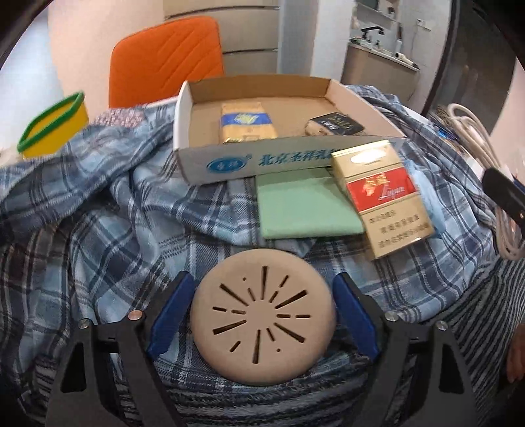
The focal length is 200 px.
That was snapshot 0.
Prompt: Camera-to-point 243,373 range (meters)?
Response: about 0.078 m

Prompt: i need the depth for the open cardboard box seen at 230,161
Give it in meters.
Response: about 0.149 m

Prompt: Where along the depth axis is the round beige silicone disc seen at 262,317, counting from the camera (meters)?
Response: about 0.095 m

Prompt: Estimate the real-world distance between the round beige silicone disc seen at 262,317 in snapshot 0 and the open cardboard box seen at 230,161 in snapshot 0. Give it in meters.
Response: about 0.112 m

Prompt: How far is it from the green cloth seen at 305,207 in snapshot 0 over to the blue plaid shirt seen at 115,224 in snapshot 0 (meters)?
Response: about 0.154 m

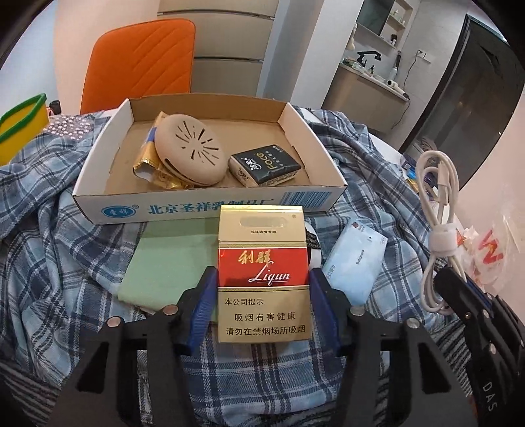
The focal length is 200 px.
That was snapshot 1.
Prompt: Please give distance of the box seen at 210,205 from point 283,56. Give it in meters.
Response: about 1.369 m

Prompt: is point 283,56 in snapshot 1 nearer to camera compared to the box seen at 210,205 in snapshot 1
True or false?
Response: false

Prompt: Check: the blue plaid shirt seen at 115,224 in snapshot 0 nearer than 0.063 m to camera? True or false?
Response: false

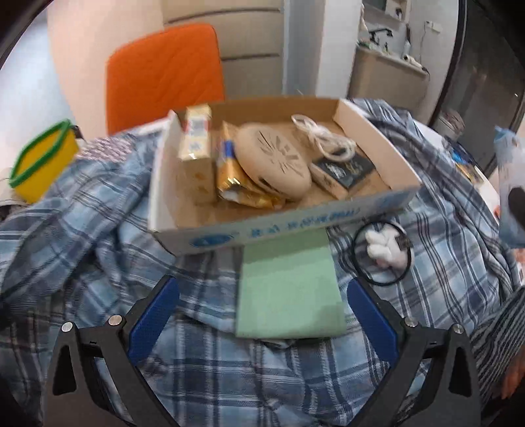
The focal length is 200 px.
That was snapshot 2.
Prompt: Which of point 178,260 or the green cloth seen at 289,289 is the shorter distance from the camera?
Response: the green cloth seen at 289,289

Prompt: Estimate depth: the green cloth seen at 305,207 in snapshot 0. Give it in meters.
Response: about 0.140 m

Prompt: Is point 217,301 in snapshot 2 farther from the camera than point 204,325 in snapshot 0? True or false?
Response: true

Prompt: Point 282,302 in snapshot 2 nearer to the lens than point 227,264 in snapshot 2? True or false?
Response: true

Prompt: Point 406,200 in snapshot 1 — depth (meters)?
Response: about 0.222 m

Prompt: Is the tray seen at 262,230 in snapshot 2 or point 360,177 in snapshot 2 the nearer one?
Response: the tray seen at 262,230 in snapshot 2

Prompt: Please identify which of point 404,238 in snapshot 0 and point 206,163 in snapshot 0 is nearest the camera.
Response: point 404,238 in snapshot 0

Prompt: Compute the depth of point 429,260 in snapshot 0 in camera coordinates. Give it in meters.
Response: about 0.133 m

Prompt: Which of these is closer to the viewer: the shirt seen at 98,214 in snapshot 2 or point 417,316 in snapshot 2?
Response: point 417,316 in snapshot 2

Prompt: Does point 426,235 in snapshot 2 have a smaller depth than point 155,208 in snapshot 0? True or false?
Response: false

